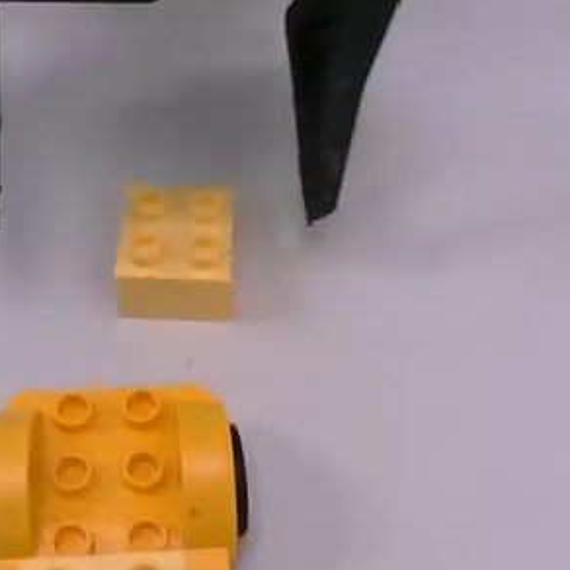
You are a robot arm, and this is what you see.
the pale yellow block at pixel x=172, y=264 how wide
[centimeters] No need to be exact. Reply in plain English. The pale yellow block at pixel x=172, y=264 measures 3 centimeters across.
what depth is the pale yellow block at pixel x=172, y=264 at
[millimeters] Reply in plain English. In camera coordinates, the pale yellow block at pixel x=172, y=264 has a depth of 208 millimeters.
